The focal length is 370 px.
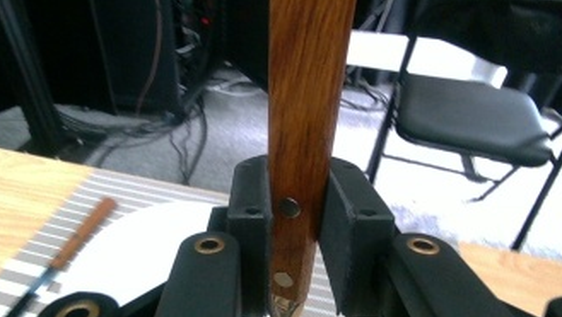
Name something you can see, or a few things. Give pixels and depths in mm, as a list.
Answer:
- wooden-handled utensil (303, 96): 73 mm

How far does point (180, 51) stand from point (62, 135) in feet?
2.00

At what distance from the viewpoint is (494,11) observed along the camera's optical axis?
0.76m

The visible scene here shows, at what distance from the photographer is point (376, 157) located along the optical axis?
1.10 meters

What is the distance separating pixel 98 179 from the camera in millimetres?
460

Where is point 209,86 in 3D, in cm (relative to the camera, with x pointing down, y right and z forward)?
(-40.2, -40.1, 206.0)

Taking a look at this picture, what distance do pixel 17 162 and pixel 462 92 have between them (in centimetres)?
111.3

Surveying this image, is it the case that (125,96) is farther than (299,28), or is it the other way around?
(125,96)

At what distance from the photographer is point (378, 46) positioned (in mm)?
1659

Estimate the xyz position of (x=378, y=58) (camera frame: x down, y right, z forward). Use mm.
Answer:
(-441, 427, 1687)

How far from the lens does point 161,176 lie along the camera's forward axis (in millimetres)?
1422

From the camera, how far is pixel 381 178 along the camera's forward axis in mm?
1459

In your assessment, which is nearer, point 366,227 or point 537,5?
point 366,227

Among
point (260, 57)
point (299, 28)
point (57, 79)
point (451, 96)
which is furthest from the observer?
point (260, 57)

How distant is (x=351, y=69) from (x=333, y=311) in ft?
6.33

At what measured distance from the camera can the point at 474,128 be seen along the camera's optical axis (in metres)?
0.96

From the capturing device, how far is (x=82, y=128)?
5.005ft

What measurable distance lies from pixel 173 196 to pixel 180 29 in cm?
141.4
